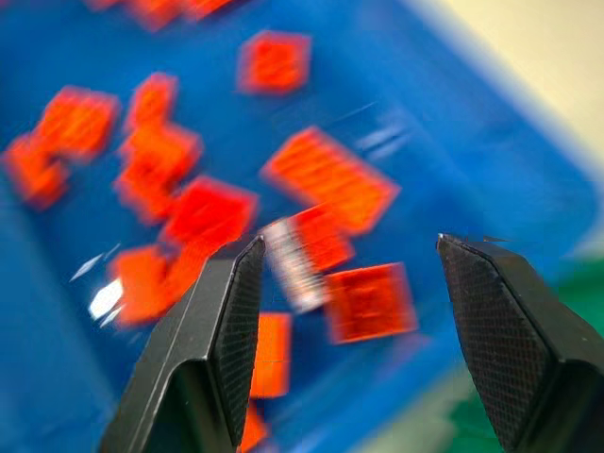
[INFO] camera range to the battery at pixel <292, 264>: 18 centimeters.
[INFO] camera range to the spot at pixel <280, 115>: 21 centimeters.
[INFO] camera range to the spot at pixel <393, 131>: 21 centimeters.
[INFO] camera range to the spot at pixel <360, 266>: 18 centimeters.
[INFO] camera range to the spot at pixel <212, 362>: 6 centimeters.
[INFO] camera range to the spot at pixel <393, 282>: 17 centimeters.
